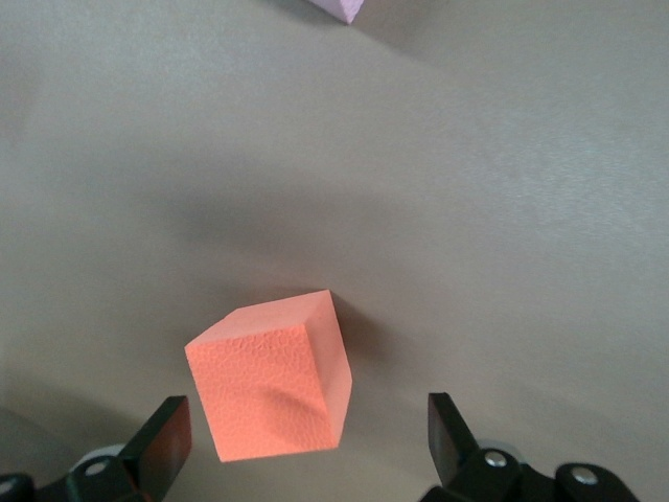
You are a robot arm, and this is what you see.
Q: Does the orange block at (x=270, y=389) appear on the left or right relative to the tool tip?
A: left
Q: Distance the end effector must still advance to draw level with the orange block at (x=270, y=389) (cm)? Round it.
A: 1cm
